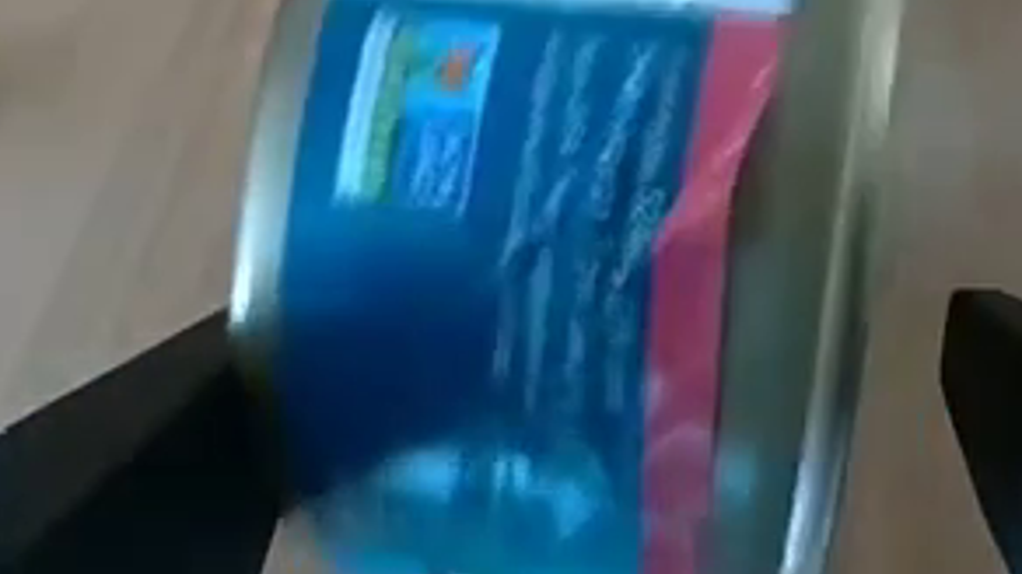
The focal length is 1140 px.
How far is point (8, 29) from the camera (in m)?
0.174
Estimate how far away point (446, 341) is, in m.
0.084
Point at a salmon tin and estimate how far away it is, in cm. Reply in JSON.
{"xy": [575, 117], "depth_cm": 8.3}
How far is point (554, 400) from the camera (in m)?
0.082
